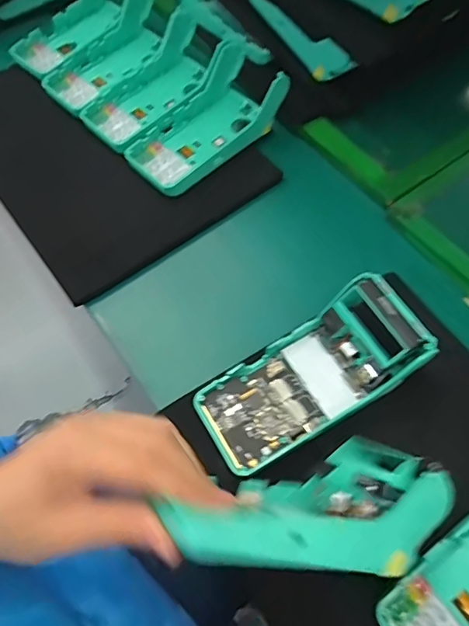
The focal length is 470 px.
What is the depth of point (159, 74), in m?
0.490
